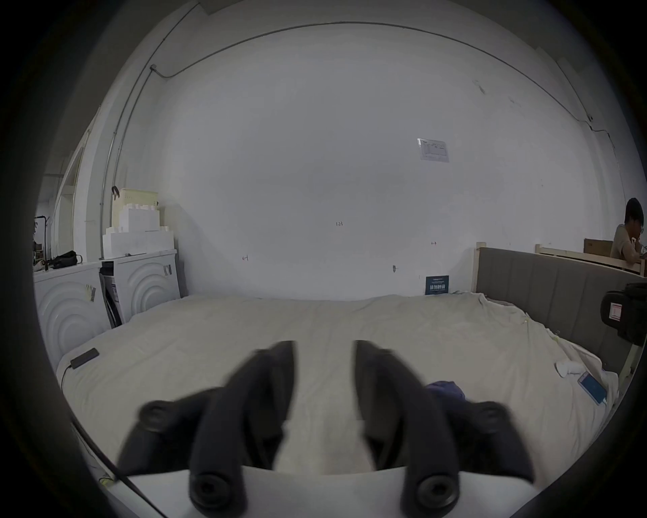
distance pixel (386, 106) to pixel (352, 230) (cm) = 94.4
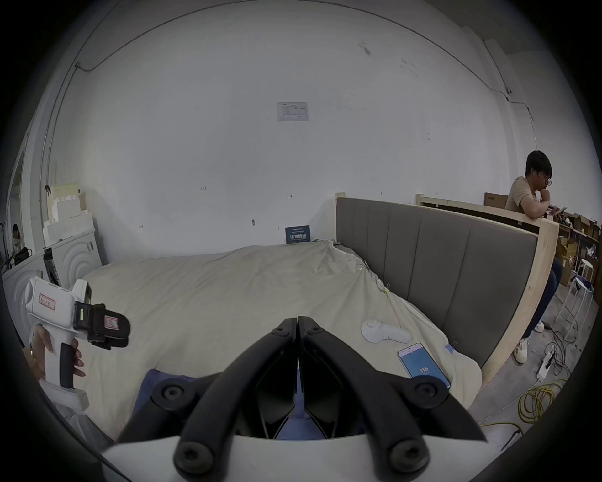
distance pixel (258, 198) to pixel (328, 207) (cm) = 51.2
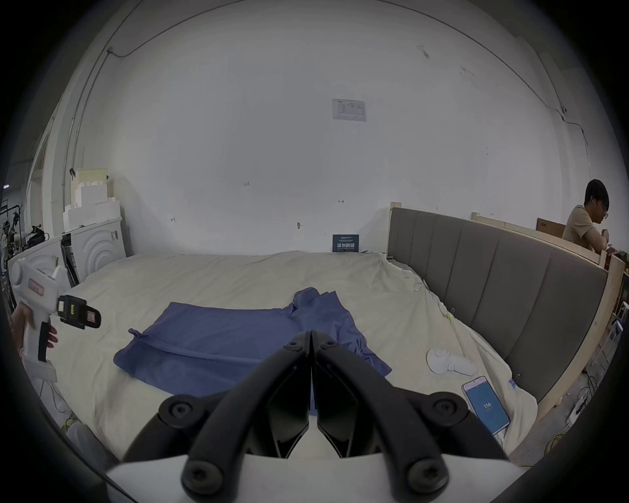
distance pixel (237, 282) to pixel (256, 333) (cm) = 35.1
